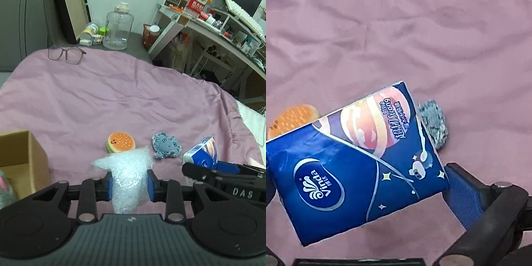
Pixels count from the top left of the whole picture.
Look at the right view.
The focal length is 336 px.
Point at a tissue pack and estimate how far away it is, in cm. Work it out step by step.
Pixel: (355, 160)
Endpoints: (279, 198), (427, 133)
Span in the image = √((427 − 279)² + (198 − 133)²) = 162 px
True span ≈ 6.4 cm
Depth = focal length × true span / span in the image = 336 × 6.4 / 162 = 13.3 cm
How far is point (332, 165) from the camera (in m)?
0.12
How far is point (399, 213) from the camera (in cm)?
22.4
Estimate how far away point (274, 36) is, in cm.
42.9
